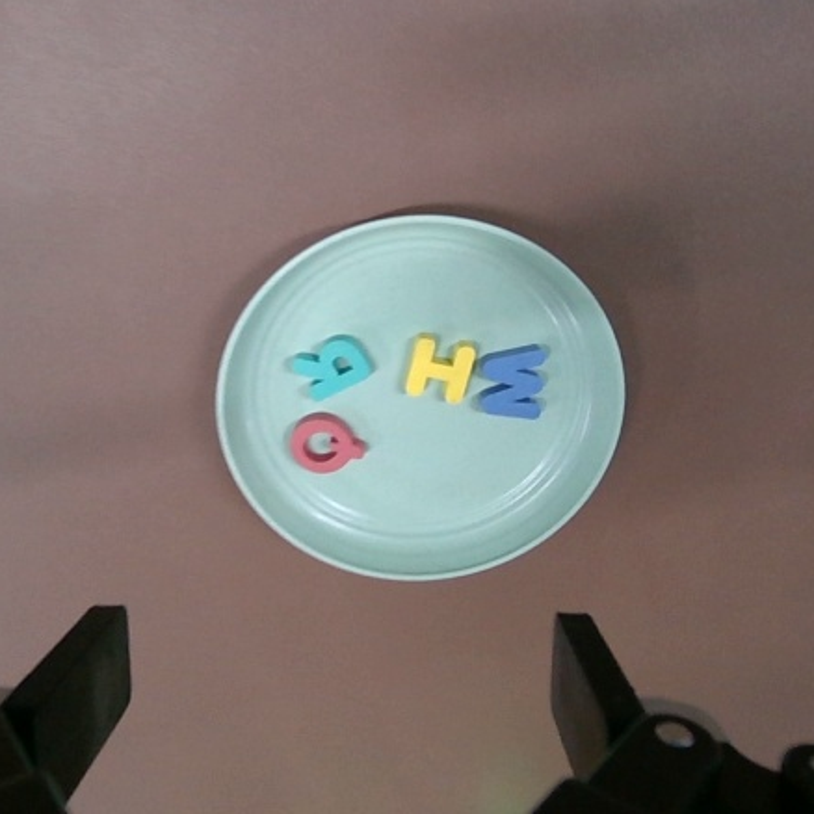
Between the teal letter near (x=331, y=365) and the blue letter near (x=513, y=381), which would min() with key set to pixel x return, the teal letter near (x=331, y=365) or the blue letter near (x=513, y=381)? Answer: The teal letter.
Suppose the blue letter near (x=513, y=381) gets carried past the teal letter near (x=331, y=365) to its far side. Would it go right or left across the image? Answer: Left.
